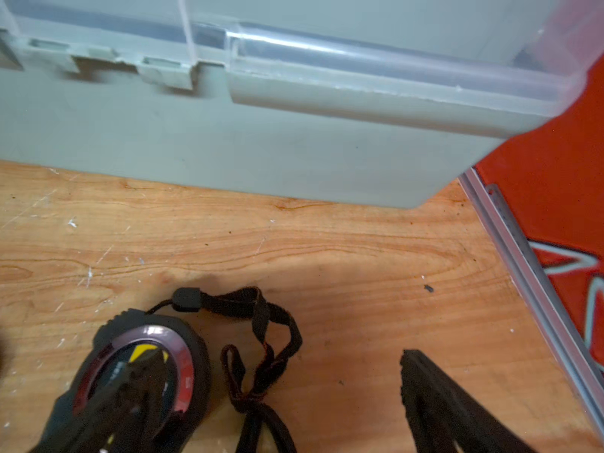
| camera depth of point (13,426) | 117 millimeters |
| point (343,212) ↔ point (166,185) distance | 146 millimeters |
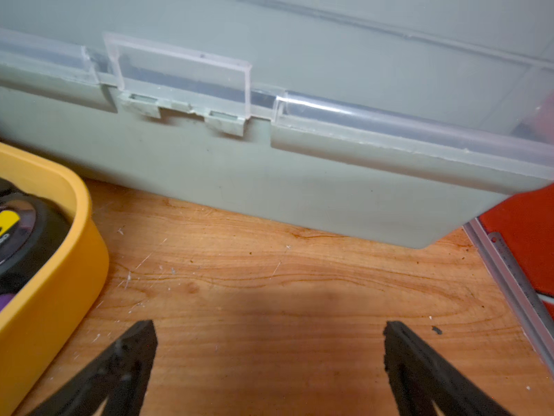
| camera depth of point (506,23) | 105 millimeters |
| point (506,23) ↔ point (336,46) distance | 74 millimeters |
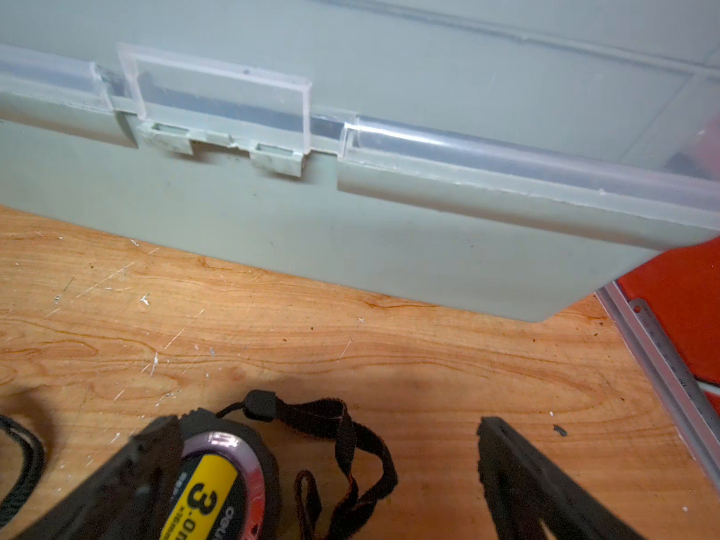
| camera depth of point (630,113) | 132 millimeters |
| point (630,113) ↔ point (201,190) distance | 193 millimeters |
